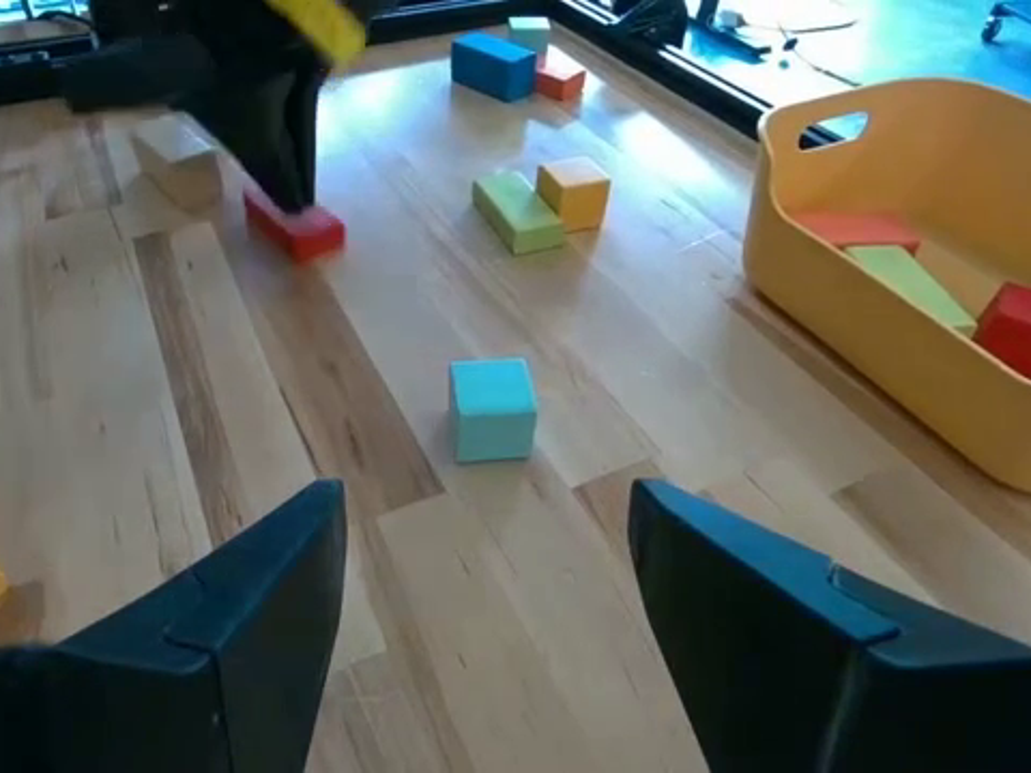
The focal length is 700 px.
i need the depth for the red cube at 310,232
(Unit: mm) Leave out the unit.
366
What's the grasp width for the small teal cube at 490,383 (mm)? Leave out the unit.
31
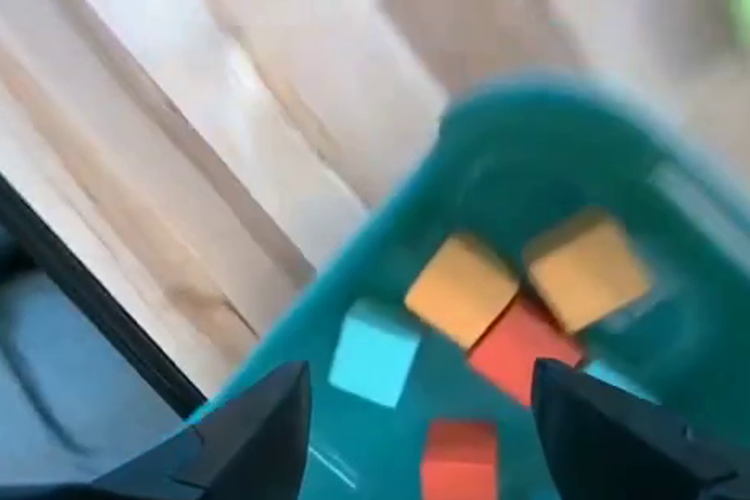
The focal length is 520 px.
i need the depth for the orange block at 459,460
(Unit: mm) Leave out the unit.
205
What's the grasp width for the yellow block at 462,290 (mm)? Leave out the unit.
30
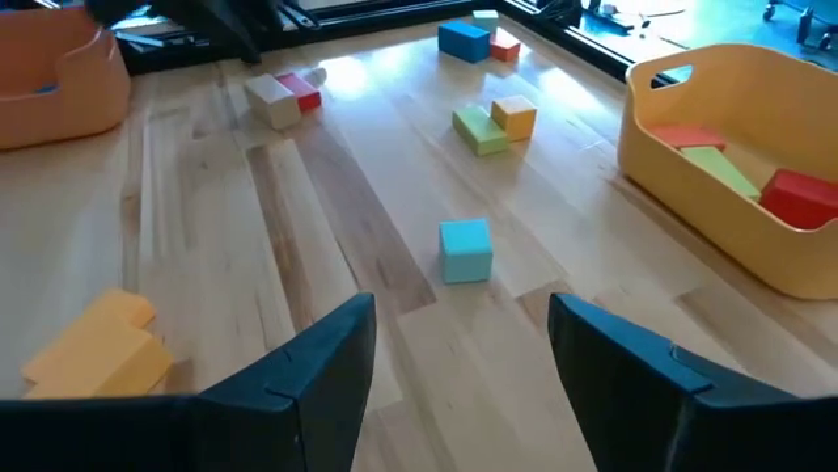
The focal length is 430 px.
i need the depth for the pale wooden block at 271,100
(Unit: mm) Leave out the unit.
395
What's the grasp width for the pale wooden block at 271,100 (mm)? Leave out the unit.
40
